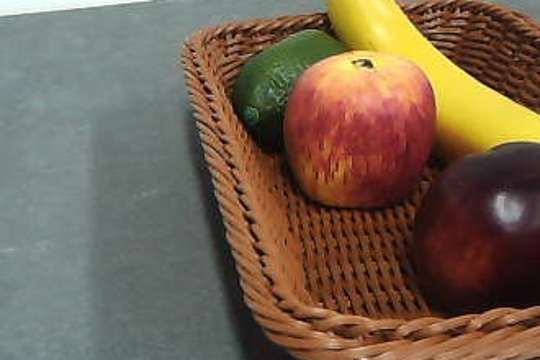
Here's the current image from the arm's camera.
- Against the brown wicker basket near (326, 272), is the yellow banana down or up in the picture?
= up
- I need the red-orange apple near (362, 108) at the yellow banana. Do I move it left or right in the picture?
= right
- Is the red-orange apple narrow enough to fit between gripper fingers opened all the way to 2.9cm? Yes or no?
= No.
- Which side of the brown wicker basket near (326, 272) is the yellow banana on in the image, left or right?
= right
